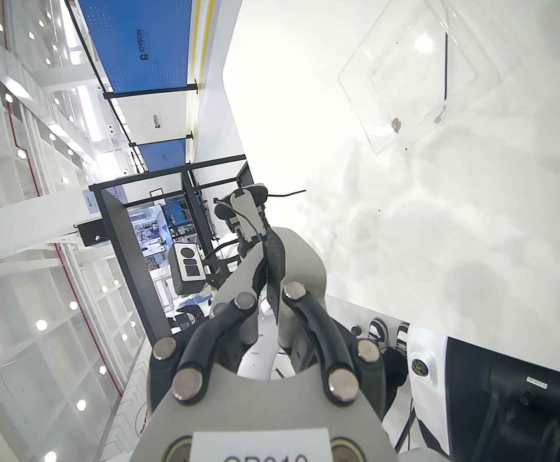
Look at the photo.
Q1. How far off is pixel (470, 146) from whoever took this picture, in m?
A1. 0.16 metres

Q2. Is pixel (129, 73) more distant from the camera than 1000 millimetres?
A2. yep

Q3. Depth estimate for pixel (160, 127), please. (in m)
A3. 3.24 metres

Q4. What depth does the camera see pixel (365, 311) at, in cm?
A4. 92 centimetres

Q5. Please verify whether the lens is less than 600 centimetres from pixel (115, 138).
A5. yep

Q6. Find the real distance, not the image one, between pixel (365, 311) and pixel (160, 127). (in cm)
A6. 373 centimetres

